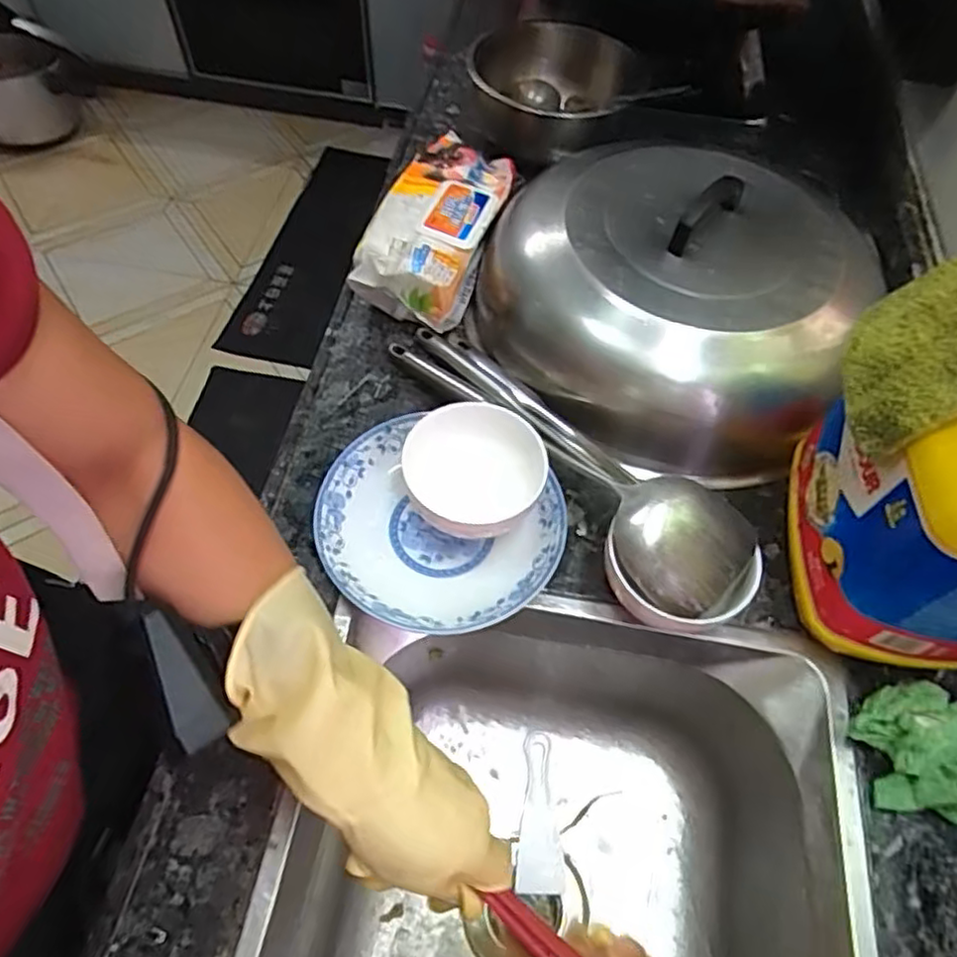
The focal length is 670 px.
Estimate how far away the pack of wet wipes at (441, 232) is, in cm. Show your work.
Opposite edges: (455, 132), (383, 312)
True size ≈ 20.2 cm
Size in the image = √((455 − 383)² + (312 − 132)²) = 194 px
Depth = focal length × true size / size in the image = 670 × 20.2 / 194 = 69.8 cm
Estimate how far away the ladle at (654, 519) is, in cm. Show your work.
Opposite edges: (424, 328), (717, 621)
True size ≈ 35.0 cm
Size in the image = √((717 − 424)² + (621 − 328)²) = 414 px
Depth = focal length × true size / size in the image = 670 × 35.0 / 414 = 56.6 cm
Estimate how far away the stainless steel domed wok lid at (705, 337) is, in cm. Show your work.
Opposite edges: (498, 217), (839, 387)
True size ≈ 35.9 cm
Size in the image = √((839 − 498)² + (387 − 217)²) = 381 px
Depth = focal length × true size / size in the image = 670 × 35.9 / 381 = 63.1 cm
